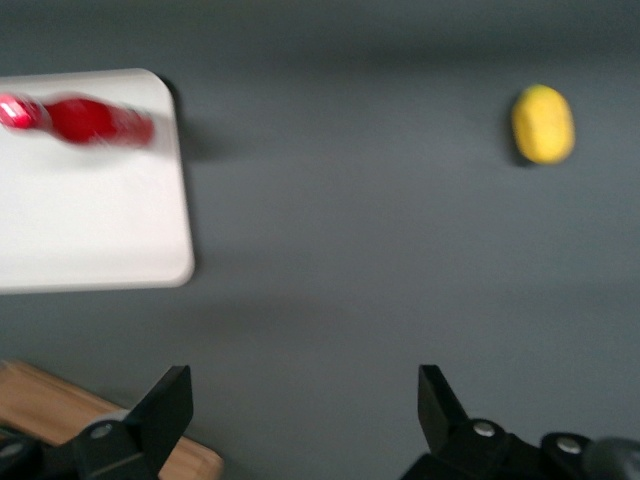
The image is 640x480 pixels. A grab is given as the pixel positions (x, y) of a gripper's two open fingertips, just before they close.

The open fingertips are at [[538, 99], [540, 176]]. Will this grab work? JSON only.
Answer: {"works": false, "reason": "finger_hits_object"}

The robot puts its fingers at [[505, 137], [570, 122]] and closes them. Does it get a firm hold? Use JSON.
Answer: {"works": true}

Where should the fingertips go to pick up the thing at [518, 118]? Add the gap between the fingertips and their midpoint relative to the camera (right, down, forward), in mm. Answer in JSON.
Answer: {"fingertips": [[503, 145], [571, 110]], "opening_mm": 84, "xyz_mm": [247, -131, 444]}

